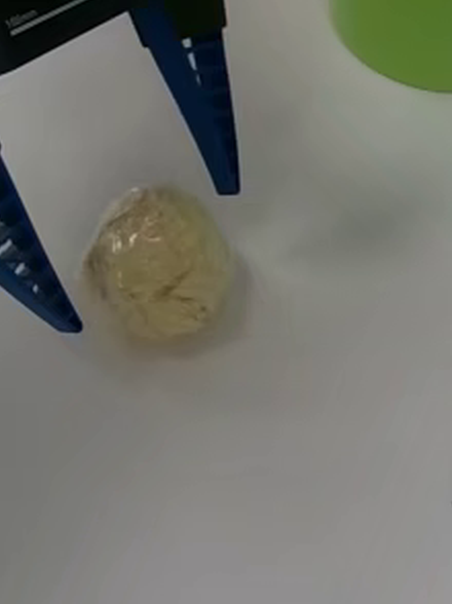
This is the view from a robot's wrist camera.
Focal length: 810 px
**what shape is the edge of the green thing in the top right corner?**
curved, like part of a circle

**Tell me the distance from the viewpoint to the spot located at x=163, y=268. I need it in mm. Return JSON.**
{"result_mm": 338}

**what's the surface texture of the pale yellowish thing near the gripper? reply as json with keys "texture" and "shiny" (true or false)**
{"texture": "wrinkled", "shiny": true}

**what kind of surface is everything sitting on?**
a plain white surface

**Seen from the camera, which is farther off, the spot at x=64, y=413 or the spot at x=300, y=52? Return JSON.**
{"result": "spot at x=300, y=52"}

